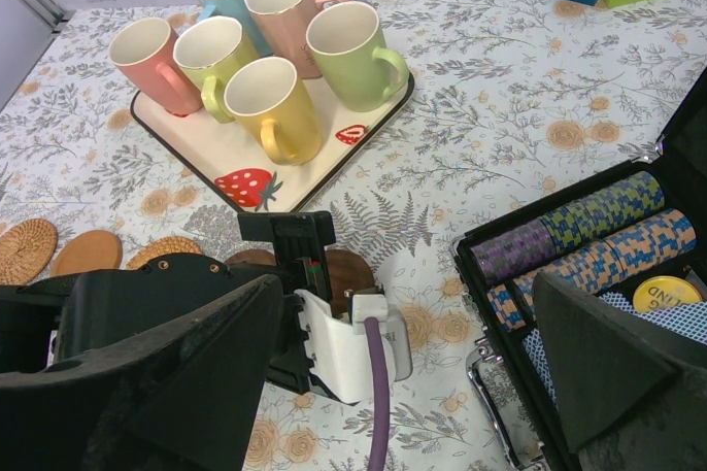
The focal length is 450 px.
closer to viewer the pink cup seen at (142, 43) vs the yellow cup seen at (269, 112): The yellow cup
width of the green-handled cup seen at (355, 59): 7.6 cm
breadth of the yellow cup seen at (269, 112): 7.3 cm
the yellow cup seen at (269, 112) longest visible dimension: 11.7 cm
